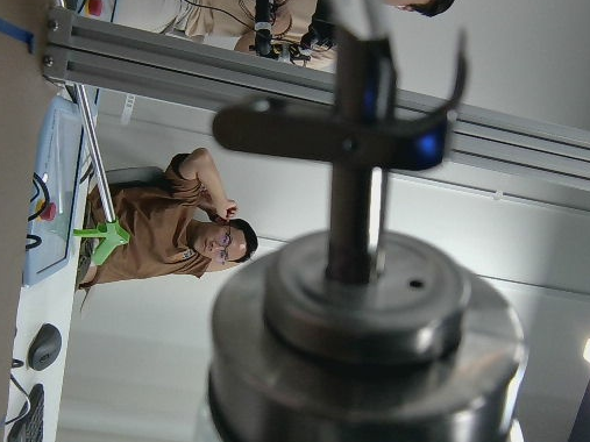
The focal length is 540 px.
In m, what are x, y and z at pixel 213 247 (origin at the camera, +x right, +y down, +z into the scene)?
(-0.341, 0.110, 2.244)

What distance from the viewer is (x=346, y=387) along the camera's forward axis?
15.3 cm

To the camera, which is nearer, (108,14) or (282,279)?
(282,279)

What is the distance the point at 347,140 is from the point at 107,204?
983 mm

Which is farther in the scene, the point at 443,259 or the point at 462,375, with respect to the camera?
the point at 443,259

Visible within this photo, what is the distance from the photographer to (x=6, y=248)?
50.6 cm

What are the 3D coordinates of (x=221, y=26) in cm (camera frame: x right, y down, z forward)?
(-21.6, -57.4, 159.7)

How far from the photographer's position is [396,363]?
156 millimetres

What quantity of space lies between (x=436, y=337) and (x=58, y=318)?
1152 millimetres

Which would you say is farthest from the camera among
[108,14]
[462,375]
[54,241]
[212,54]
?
[108,14]

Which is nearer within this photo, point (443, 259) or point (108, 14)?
point (443, 259)

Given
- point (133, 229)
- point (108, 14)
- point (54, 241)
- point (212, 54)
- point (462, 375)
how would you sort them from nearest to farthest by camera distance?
point (462, 375), point (212, 54), point (54, 241), point (108, 14), point (133, 229)

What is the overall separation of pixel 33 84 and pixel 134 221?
1568mm

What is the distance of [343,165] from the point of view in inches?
6.92

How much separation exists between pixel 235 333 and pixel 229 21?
60.50 inches

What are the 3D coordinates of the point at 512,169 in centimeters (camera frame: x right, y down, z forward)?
(23.6, -5.6, 58.8)

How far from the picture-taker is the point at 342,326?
15.7 centimetres

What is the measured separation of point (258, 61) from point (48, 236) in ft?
1.811

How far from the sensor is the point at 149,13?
4.440ft

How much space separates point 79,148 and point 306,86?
24.01 inches

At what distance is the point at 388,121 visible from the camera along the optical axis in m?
0.173

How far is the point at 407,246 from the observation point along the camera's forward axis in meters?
0.199

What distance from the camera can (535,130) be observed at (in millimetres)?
581
